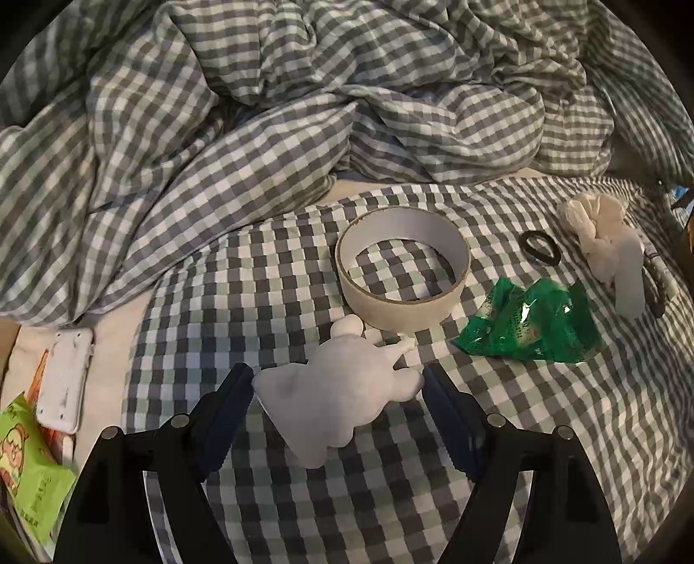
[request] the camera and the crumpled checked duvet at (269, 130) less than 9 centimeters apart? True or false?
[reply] False
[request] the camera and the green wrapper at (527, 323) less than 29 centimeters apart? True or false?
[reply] True
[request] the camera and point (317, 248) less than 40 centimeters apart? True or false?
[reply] True
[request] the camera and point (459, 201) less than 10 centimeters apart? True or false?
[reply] False
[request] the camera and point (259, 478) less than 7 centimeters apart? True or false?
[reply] False
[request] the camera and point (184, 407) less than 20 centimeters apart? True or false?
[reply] True
